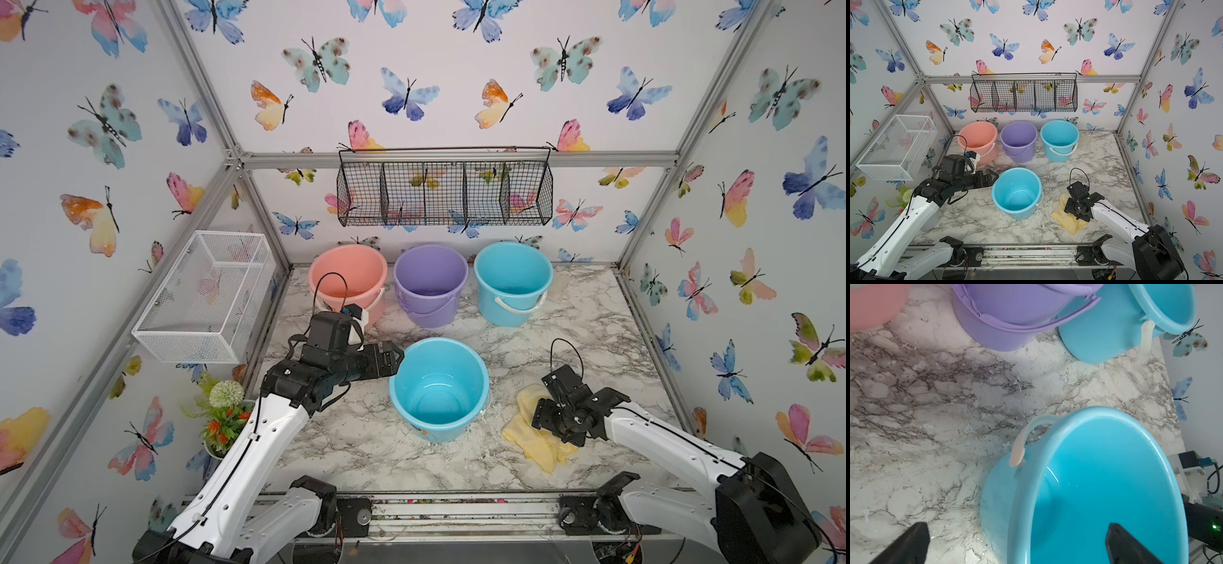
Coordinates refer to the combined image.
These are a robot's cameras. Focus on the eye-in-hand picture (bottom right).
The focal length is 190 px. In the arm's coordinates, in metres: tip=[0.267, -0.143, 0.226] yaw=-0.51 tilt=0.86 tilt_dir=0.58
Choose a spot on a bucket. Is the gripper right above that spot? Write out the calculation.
Bucket: at (1092, 499)
Spot straight below the gripper: (948, 497)
Gap right in the image ≈ 0.190 m
Gap up in the image ≈ -0.005 m
Image right, in the arm's axes = (cos(yaw), sin(yaw)) = (cos(-0.51), sin(-0.51)) = (0.873, -0.488)
Image up, in the arm's axes = (-sin(yaw), cos(yaw)) = (0.488, 0.873)
Move = gap right × image right + gap up × image up = 0.190 × (0.873, -0.488) + (-0.005) × (0.488, 0.873) = (0.163, -0.097) m
New position = tip + move = (0.267, -0.143) + (0.163, -0.097) = (0.430, -0.240) m
Length of the move = √(0.163² + (-0.097)²) = 0.190 m
Lined up (within 0.02 m)? 0.190 ≥ 0.02, so no
